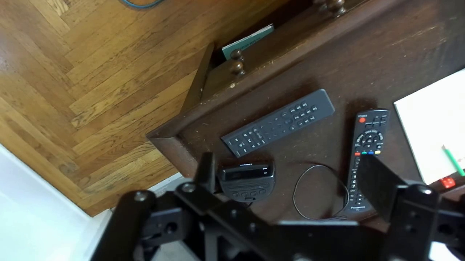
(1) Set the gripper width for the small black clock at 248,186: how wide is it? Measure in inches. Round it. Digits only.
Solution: 4
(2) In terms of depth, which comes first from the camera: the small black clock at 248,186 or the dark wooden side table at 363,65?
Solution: dark wooden side table
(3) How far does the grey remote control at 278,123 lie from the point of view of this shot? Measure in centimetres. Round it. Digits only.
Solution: 40
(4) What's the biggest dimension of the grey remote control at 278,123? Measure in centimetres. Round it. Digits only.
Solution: 17
